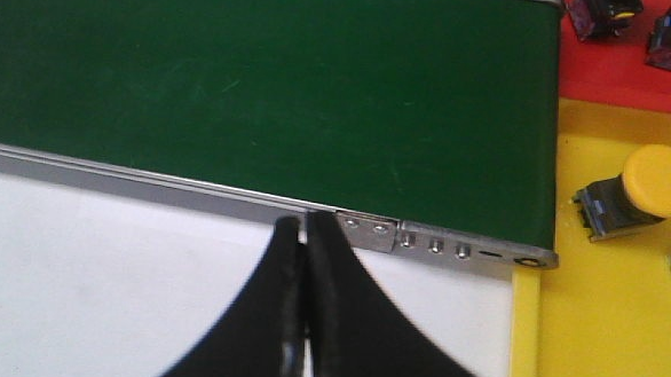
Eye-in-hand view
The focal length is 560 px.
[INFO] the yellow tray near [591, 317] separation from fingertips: 28.5 cm.
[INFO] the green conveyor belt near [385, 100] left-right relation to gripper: Right.
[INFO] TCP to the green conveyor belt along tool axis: 20.6 cm.
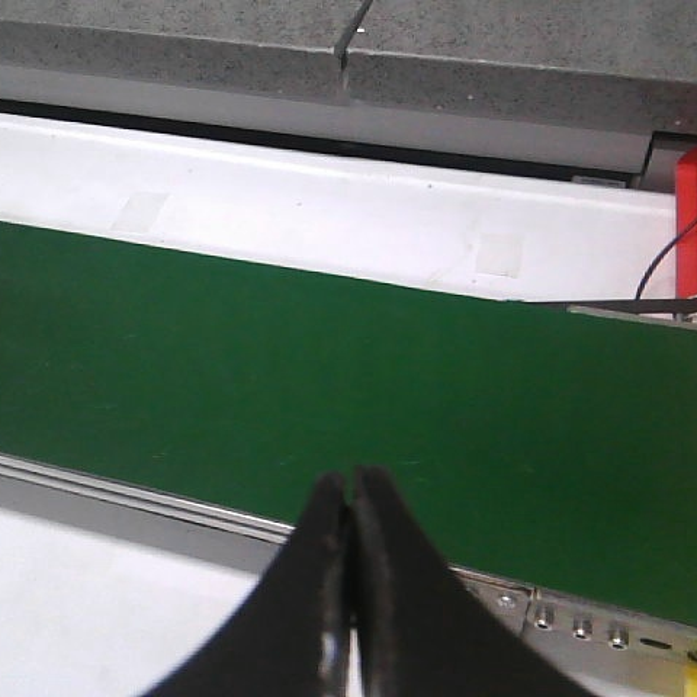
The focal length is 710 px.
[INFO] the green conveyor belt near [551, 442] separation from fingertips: 22.7 cm.
